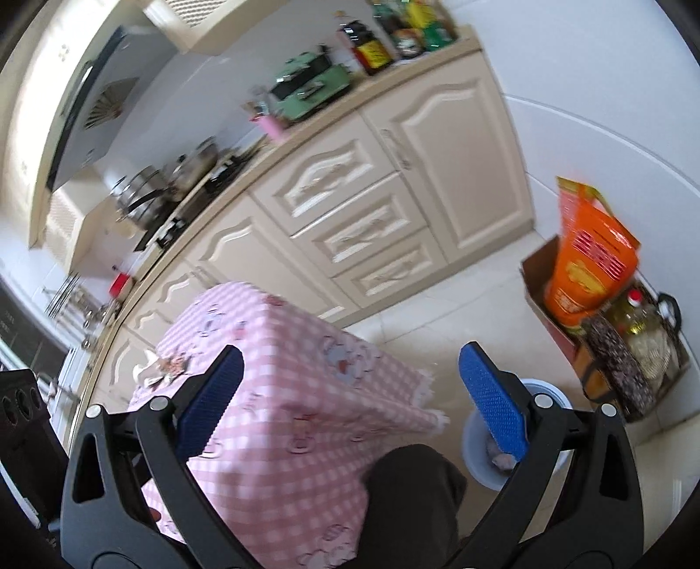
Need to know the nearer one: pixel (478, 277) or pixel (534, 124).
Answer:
Pixel (534, 124)
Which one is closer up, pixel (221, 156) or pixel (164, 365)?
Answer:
Pixel (164, 365)
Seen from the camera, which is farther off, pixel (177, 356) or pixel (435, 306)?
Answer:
Pixel (435, 306)
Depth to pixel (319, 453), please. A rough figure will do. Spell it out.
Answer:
Two hundred twenty-two millimetres
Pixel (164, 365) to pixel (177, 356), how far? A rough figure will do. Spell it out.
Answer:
Thirty-six millimetres
